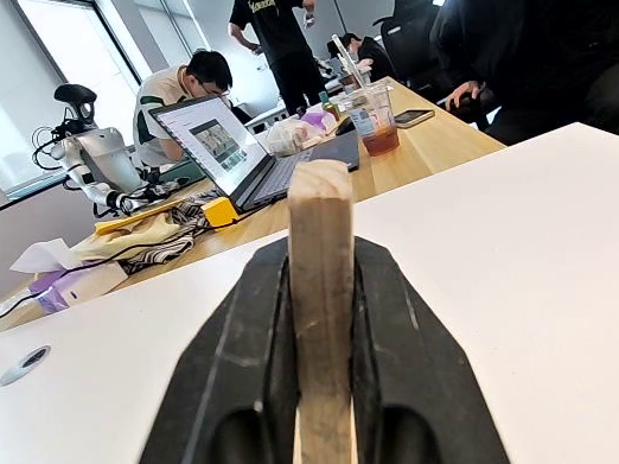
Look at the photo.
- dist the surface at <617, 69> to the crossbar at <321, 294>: 121.8 centimeters.
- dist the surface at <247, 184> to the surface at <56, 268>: 38.3 centimeters.
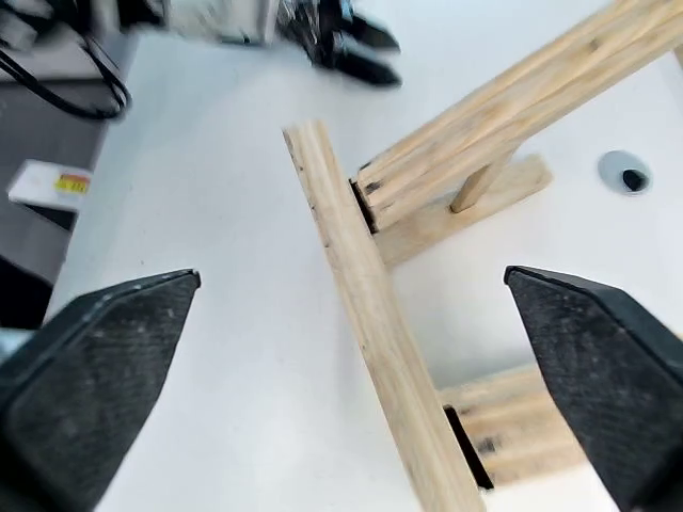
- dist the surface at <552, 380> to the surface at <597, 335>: 2.1 centimeters.
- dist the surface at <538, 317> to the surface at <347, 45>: 39.0 centimeters.
